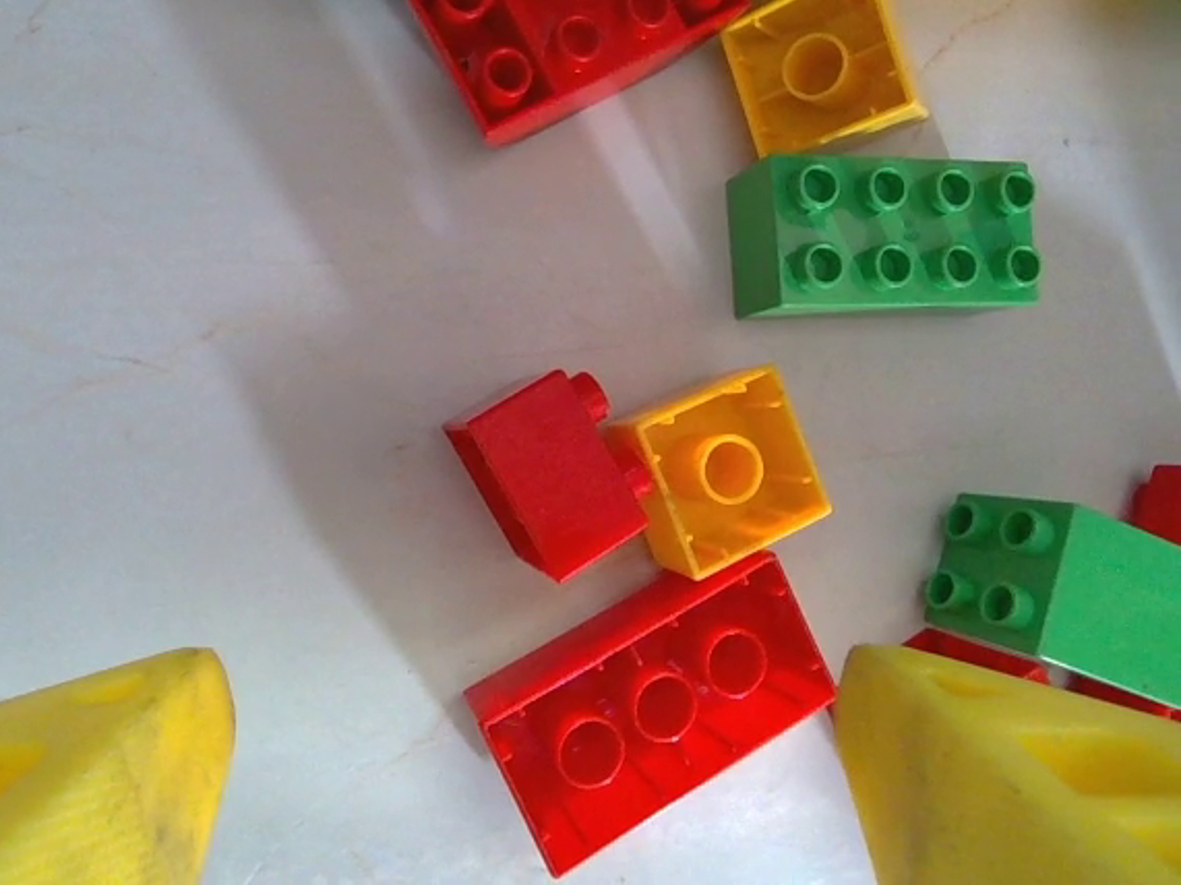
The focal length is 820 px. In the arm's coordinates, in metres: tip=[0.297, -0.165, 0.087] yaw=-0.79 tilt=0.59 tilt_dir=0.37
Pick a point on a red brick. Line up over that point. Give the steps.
Red brick: pixel (654, 737)
Spot straight below the gripper: (441, 595)
Error right in the image ≈ 0.035 m
Error up in the image ≈ -0.024 m
Image right, in the arm's axes = (cos(yaw), sin(yaw)) = (cos(-0.79), sin(-0.79)) = (0.704, -0.710)
Image up, in the arm's axes = (-sin(yaw), cos(yaw)) = (0.710, 0.704)
Move = error right * image right + error up * image up = 0.035 * (0.704, -0.710) + (-0.024) * (0.710, 0.704) = (0.008, -0.042) m
New position = tip + move = (0.297, -0.165) + (0.008, -0.042) = (0.305, -0.207) m
Distance to move = sqrt(0.008^2 + (-0.042)^2) = 0.043 m
Lined up already (within 0.02 m)? 0.043 >= 0.02, so no
